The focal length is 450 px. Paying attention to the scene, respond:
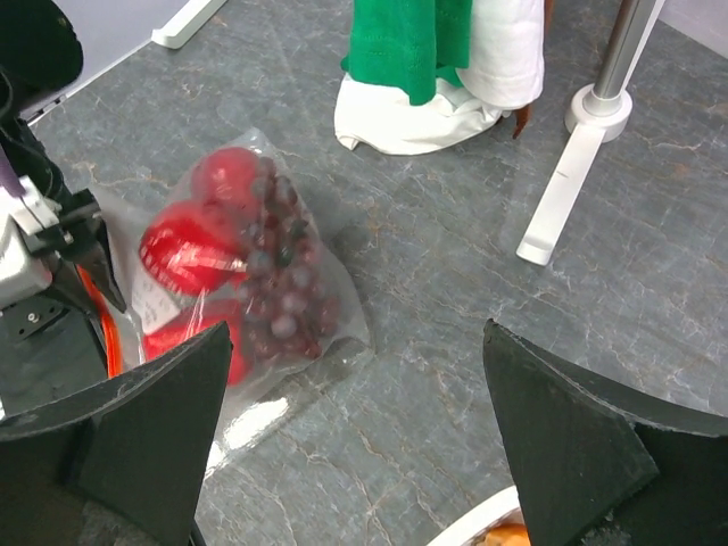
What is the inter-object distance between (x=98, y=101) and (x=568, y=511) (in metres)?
0.743

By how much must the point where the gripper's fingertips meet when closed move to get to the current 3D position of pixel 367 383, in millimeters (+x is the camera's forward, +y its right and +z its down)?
(262, 8, 81)

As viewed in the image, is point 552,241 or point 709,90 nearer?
point 552,241

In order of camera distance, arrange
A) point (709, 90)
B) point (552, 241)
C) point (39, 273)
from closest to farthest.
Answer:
point (39, 273)
point (552, 241)
point (709, 90)

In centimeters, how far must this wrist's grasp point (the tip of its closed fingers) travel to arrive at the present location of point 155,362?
6.3

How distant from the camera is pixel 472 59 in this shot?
256 millimetres

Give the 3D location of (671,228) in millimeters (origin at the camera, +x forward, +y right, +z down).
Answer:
(410, 289, -43)

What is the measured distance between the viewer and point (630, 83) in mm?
474

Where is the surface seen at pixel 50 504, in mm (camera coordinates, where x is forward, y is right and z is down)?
(64, -45, 33)

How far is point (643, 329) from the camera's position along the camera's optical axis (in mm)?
383

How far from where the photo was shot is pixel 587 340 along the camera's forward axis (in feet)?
1.274

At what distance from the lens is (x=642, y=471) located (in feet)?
0.217

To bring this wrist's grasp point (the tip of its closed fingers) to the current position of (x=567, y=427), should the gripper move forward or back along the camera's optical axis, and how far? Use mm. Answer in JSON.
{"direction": "back", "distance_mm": 59}

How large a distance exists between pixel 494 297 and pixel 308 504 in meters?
0.248

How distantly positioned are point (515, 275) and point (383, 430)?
189mm

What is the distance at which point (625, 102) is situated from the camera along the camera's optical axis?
43.4 centimetres

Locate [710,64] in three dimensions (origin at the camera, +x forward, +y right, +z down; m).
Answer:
(0.464, 0.367, -0.221)

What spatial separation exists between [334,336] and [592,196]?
0.288 metres

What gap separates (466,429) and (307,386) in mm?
149

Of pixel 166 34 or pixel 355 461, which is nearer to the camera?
pixel 355 461

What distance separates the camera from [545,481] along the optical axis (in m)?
0.101

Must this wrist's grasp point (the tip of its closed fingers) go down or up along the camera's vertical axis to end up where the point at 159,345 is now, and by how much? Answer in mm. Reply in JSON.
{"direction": "down", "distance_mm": 33}

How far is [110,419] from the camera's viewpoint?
0.079 meters

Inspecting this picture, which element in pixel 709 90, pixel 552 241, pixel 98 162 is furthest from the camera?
pixel 98 162

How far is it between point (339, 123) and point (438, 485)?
15.12 inches

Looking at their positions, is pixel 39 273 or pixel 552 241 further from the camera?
pixel 552 241

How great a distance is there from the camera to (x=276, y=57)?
1.942 ft
